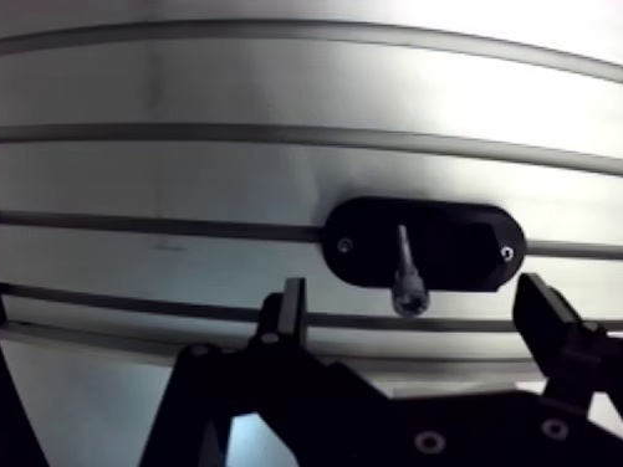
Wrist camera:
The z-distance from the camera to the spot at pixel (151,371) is 26.2 centimeters.
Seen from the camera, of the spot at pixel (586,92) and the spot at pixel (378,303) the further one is the spot at pixel (378,303).
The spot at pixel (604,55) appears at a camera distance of 19.3 centimeters.
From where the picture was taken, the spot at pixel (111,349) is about 26.3 centimeters away.
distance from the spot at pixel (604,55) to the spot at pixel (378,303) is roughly 17.8 centimeters
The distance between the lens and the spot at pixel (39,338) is 26.6 centimeters.
